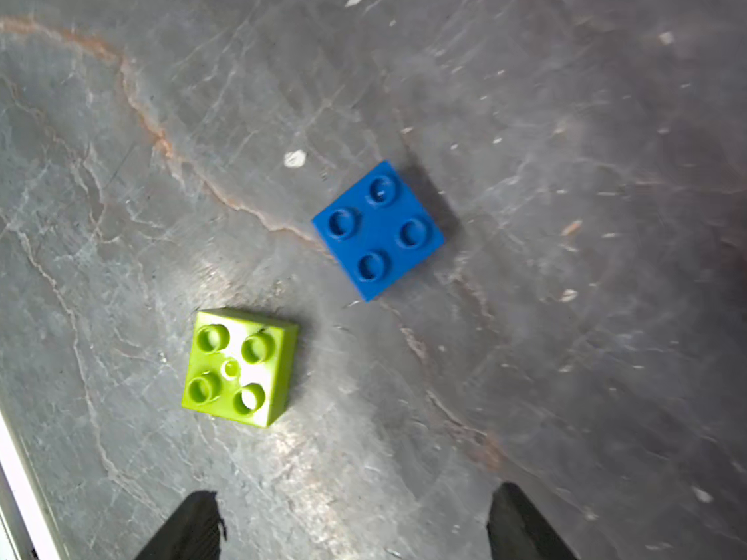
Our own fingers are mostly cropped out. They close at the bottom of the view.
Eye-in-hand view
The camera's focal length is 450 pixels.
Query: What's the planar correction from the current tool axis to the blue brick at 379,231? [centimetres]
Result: 0.8 centimetres to the right / 3.6 centimetres up
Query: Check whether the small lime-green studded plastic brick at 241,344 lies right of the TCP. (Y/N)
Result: N
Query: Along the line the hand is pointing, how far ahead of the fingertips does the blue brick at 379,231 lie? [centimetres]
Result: 7.1 centimetres
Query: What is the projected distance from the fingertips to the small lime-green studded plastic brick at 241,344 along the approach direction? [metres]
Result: 0.059 metres
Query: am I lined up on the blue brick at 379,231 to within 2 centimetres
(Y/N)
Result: N
